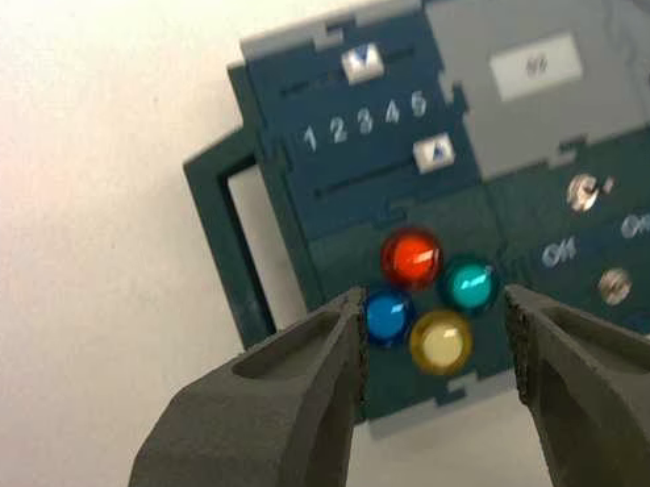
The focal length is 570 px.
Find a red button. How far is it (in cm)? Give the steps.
Location: (411, 249)
Edges: (380, 259), (441, 259)
Apparent size = 441 - 380 = 61 px
Physical size ~ 3.1 cm
Distance = focal length * physical size / apparent size = 570 * 3.1 / 61 = 29.0 cm
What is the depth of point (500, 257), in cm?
30.6
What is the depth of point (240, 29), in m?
0.39
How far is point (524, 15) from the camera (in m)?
0.31
